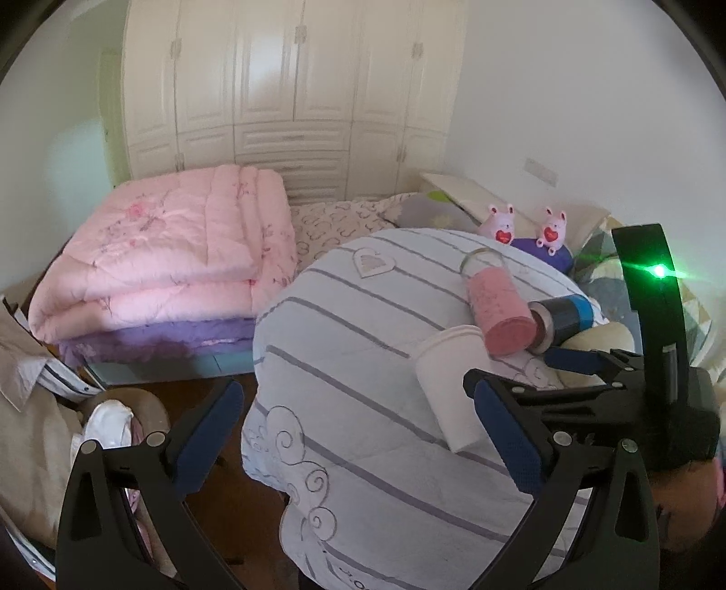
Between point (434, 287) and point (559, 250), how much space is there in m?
0.831

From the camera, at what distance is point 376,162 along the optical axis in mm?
1873

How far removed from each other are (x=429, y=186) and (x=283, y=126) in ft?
3.343

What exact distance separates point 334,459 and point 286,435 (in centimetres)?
4.7

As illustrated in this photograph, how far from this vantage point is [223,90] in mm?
1225

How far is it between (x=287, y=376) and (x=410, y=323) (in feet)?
0.478

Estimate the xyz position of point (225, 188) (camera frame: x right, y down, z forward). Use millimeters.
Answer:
(-534, -450, 986)

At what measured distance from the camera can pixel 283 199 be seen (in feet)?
3.691

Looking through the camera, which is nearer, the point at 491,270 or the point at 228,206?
the point at 491,270

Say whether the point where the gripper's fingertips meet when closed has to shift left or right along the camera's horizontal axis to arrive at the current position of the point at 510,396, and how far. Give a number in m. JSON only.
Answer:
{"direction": "right", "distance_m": 0.057}

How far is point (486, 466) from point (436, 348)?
117 millimetres

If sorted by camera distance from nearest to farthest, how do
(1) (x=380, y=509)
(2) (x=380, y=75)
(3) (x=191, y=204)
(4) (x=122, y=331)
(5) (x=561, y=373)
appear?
(1) (x=380, y=509) → (5) (x=561, y=373) → (4) (x=122, y=331) → (3) (x=191, y=204) → (2) (x=380, y=75)

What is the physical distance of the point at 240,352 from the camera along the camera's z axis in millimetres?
824

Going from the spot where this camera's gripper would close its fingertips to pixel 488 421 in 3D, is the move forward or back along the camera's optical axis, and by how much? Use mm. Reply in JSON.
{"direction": "back", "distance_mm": 38}

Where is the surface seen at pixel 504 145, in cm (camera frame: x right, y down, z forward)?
(91.2, -95.2, 136.6)

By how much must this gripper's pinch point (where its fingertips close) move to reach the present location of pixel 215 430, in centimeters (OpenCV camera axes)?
(-5.0, 1.2, -4.9)

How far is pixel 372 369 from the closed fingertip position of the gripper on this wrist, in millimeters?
135

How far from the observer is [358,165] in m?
1.854

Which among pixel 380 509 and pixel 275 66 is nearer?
pixel 380 509

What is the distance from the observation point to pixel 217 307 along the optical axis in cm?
68.1

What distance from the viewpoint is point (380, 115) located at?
1.638 metres

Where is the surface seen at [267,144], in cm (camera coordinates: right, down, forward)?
(-58.8, -101.0, 156.0)

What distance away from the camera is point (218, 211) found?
2.751 feet

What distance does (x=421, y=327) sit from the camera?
309mm

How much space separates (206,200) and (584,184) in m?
1.656

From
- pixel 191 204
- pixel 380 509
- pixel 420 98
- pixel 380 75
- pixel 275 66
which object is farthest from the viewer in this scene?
pixel 420 98

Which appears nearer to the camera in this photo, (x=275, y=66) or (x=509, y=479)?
(x=509, y=479)
